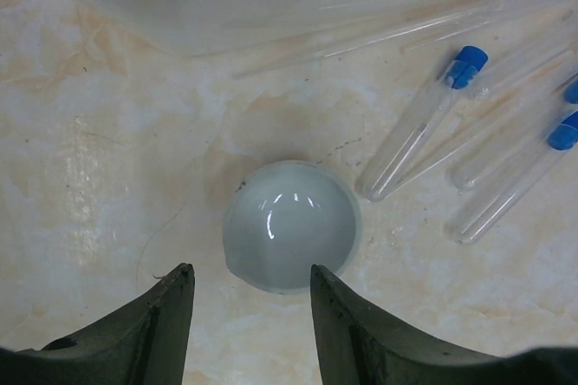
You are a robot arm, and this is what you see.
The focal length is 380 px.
Estimate the left/right move needed to align the gripper with the blue cap at (470, 61). In m, please. A rough figure will do. Return JSON. Positive means left. -> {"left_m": -0.11}
How far away along the pointing direction is the blue cap at (470, 61) from the gripper fingertips? In m, please. A rough figure will do. Return JSON. -> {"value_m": 0.09}
